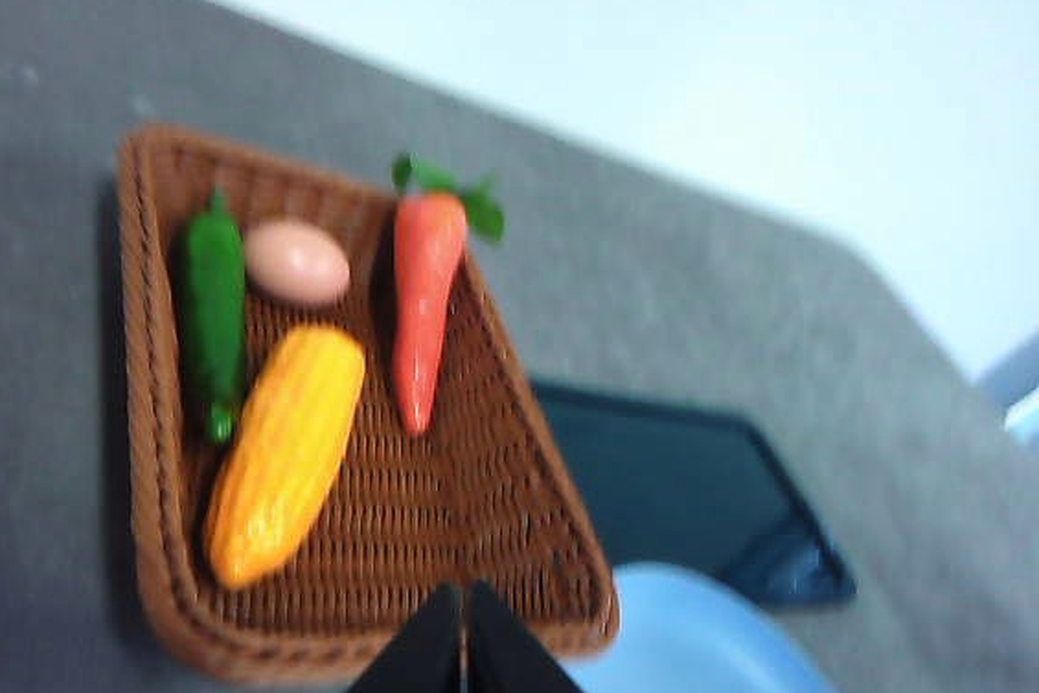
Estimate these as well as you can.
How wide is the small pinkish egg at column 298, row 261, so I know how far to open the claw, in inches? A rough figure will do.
2 in.
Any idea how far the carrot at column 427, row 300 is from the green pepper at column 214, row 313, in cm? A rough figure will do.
11 cm.
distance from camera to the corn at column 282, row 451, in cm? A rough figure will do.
33 cm.
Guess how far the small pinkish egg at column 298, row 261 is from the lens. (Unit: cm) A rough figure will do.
43 cm.
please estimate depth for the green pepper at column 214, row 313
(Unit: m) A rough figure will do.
0.39 m.
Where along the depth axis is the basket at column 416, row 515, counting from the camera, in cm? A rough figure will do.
41 cm.
